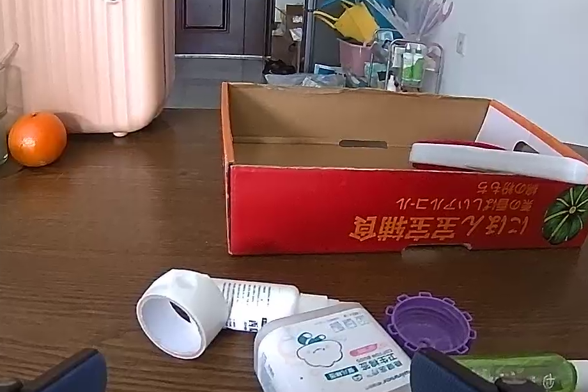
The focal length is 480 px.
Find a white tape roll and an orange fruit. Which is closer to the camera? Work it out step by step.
White tape roll: pixel (182, 312), depth ~ 25.5 cm
Orange fruit: pixel (36, 139), depth ~ 44.4 cm
Compare the depths: 25.5 < 44.4
Answer: white tape roll
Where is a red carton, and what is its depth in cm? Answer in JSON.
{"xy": [320, 176], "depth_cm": 31.1}
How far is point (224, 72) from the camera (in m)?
4.033
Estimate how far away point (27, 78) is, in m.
0.482
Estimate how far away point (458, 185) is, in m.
0.321
